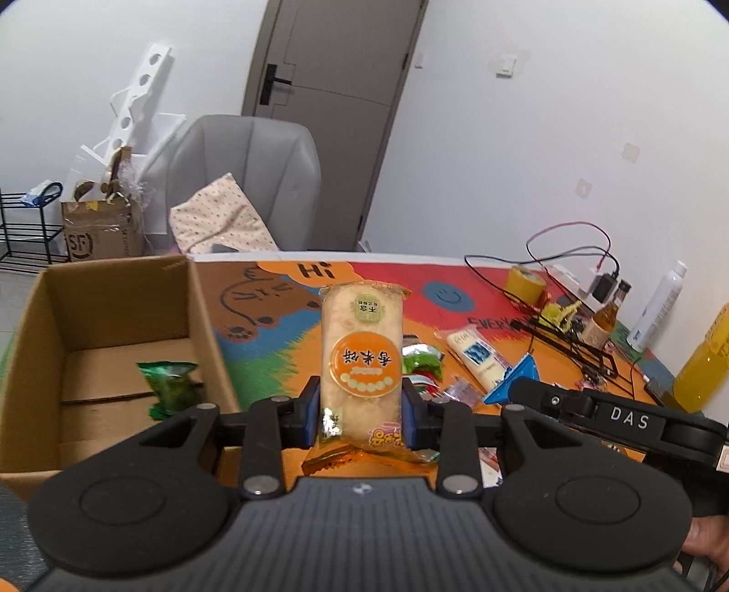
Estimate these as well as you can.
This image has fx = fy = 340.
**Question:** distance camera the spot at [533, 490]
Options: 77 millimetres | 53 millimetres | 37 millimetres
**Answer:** 53 millimetres

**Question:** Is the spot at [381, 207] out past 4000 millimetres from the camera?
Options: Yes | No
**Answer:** No

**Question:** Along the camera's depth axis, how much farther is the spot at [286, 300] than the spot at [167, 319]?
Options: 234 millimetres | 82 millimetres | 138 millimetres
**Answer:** 138 millimetres

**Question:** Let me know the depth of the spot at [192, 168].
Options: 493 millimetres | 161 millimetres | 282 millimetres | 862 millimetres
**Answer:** 862 millimetres

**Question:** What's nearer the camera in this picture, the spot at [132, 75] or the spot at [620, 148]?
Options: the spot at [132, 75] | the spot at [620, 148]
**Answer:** the spot at [620, 148]

